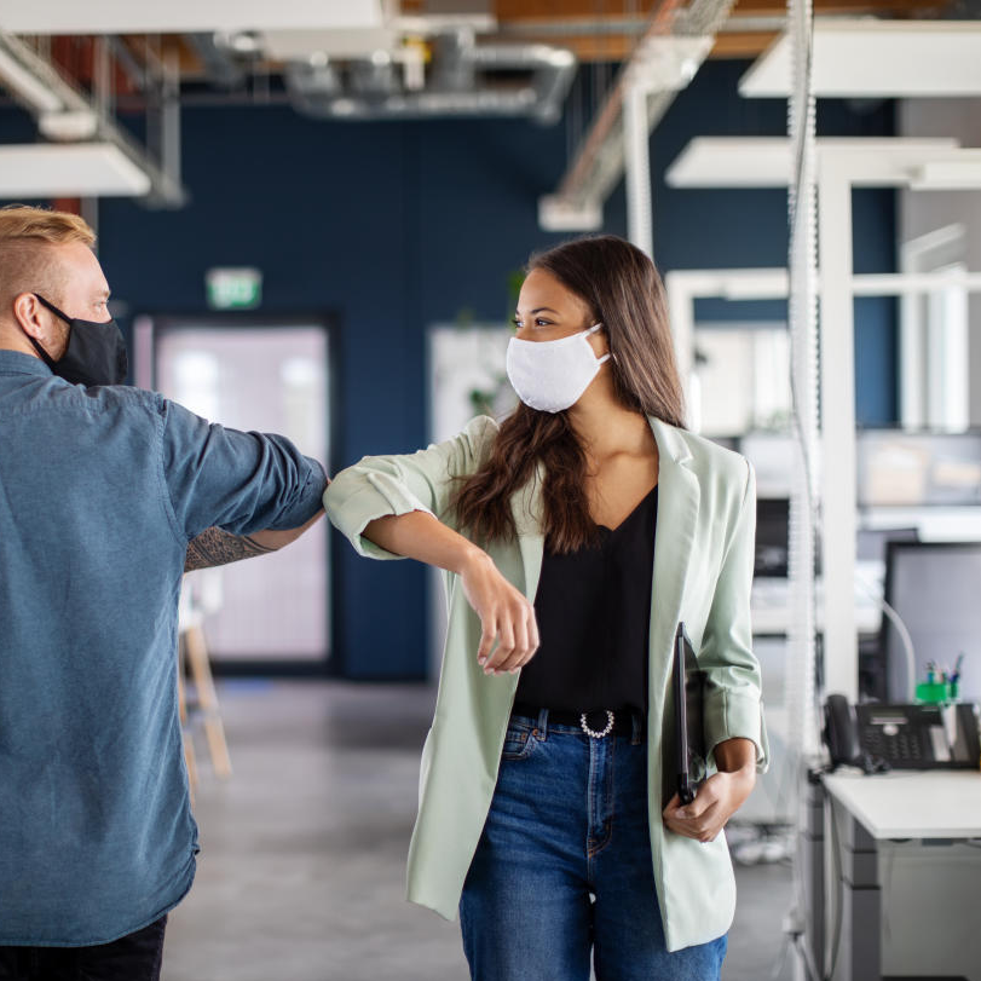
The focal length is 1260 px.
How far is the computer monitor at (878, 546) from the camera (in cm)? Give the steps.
Edges: (857, 543), (918, 540)
Physical span ≈ 27.7 cm
Span in the image = √((918 − 857)² + (543 − 540)²) = 61 px
Depth = focal length × physical span / span in the image = 1260 × 27.7 / 61 = 572.2 cm
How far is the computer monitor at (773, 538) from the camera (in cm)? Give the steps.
Edges: (773, 498), (770, 577)
Physical span ≈ 36.0 cm
Span in the image = √((773 − 770)² + (577 − 498)²) = 79 px
Depth = focal length × physical span / span in the image = 1260 × 36.0 / 79 = 574.2 cm
